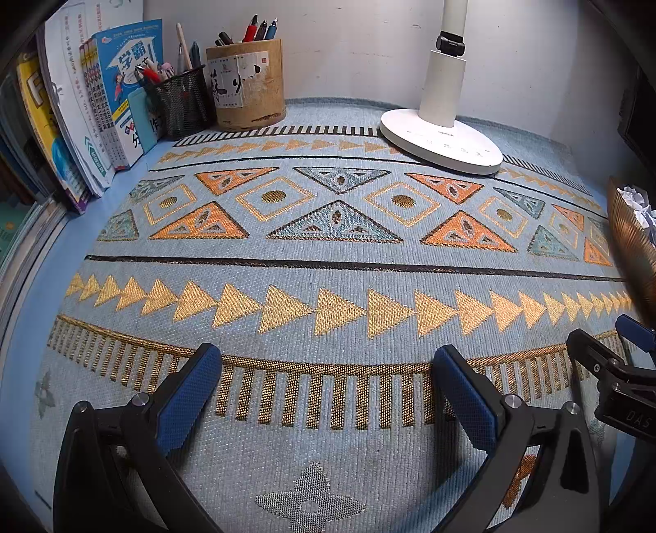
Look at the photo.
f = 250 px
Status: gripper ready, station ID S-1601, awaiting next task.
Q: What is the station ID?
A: S-1601
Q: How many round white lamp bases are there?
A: Just one.
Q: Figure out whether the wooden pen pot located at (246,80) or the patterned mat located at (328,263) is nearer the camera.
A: patterned mat
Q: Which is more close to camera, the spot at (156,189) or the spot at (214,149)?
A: spot at (156,189)
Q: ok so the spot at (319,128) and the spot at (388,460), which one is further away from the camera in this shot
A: spot at (319,128)
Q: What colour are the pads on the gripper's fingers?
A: The pads are dark blue.
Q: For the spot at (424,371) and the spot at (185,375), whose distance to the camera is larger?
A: spot at (424,371)
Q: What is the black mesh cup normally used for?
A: It is normally used for holding pens and other stationery.
